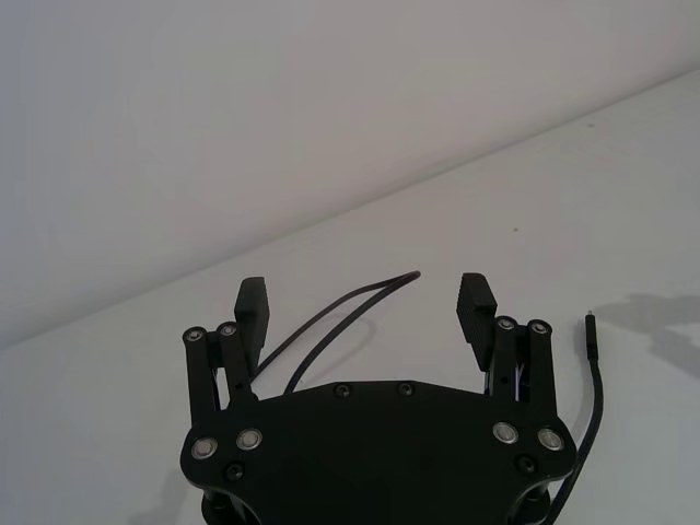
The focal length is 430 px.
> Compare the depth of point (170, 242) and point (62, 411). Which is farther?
point (170, 242)
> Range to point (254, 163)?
about 18.3 in
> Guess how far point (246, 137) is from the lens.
about 17.6 in
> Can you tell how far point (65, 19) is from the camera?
about 13.4 in
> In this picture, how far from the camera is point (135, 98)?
about 15.3 in
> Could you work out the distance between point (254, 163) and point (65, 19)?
about 7.7 in
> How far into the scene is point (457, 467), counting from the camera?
about 3.4 in
